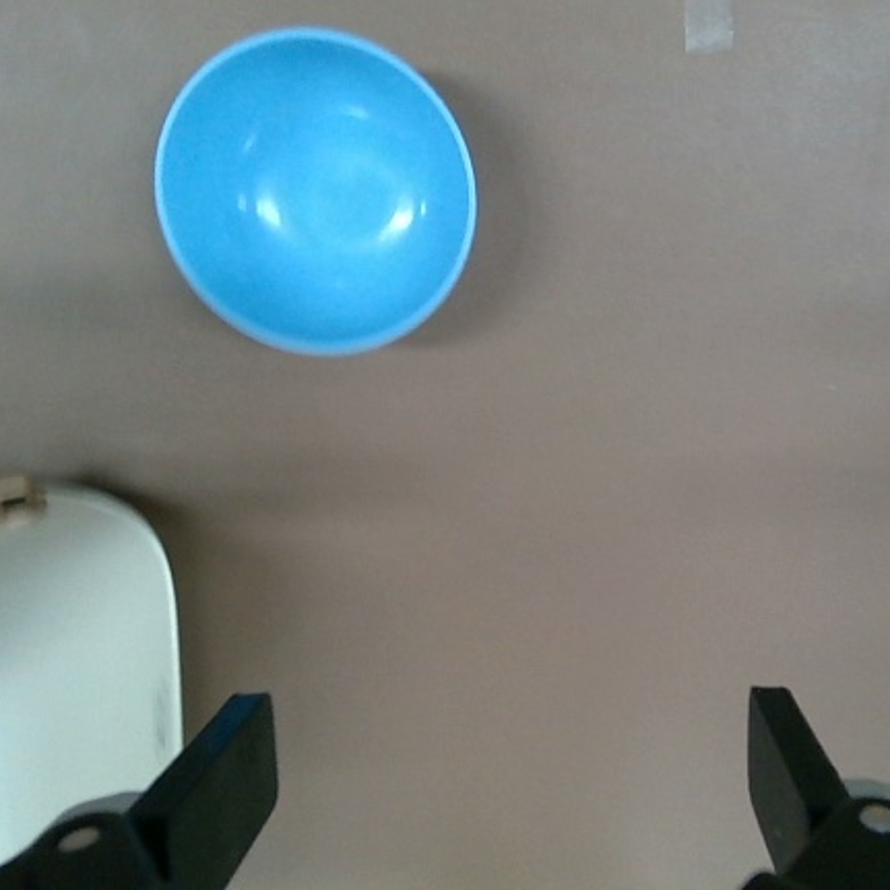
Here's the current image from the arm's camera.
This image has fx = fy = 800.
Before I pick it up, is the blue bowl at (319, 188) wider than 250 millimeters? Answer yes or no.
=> No.
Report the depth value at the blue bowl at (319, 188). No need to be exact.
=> The camera is 38 centimeters from the blue bowl at (319, 188).
